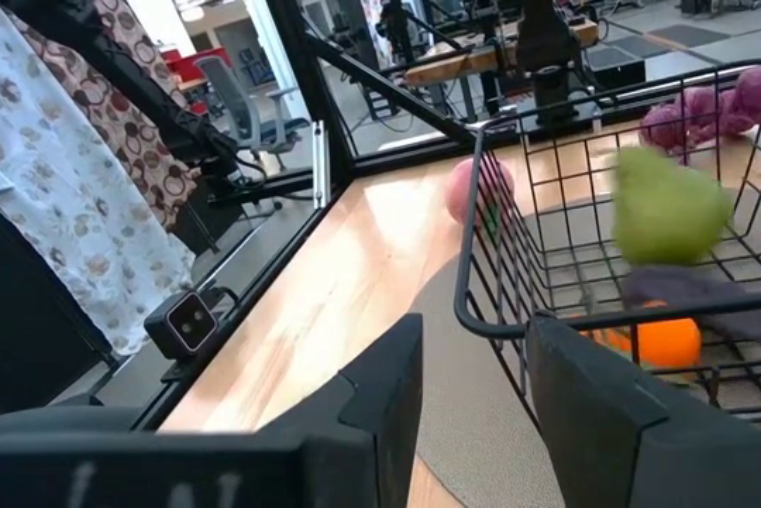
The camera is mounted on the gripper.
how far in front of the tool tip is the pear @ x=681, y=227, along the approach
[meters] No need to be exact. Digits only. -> 0.19
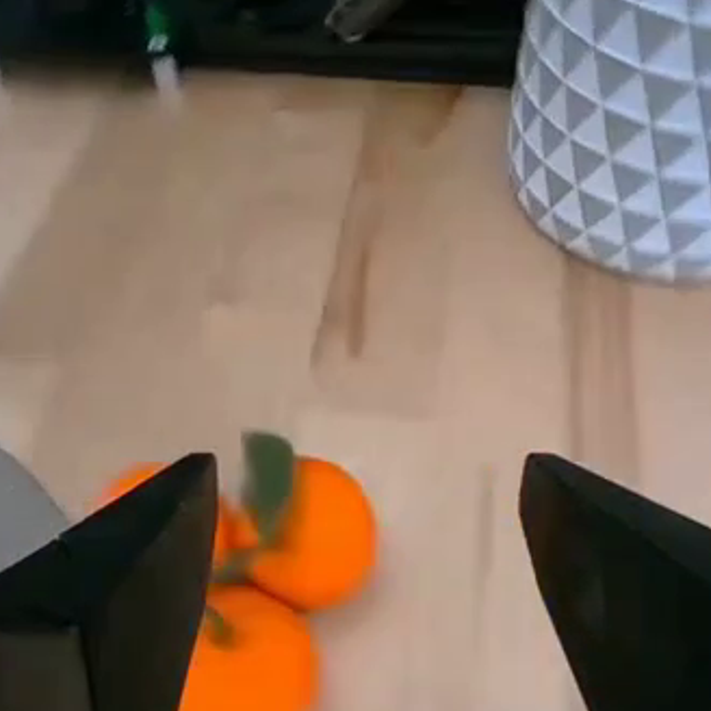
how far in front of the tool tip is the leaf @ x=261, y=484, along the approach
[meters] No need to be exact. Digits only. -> 0.10
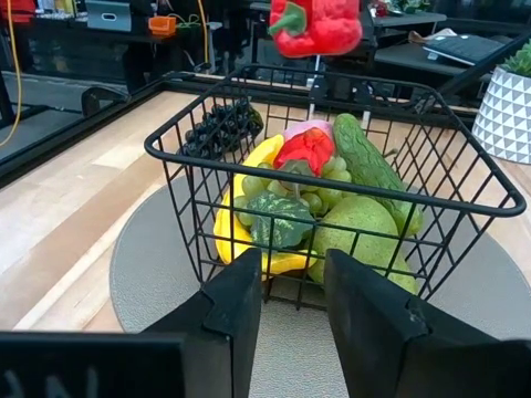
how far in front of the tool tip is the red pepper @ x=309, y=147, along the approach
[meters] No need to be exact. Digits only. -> 0.22
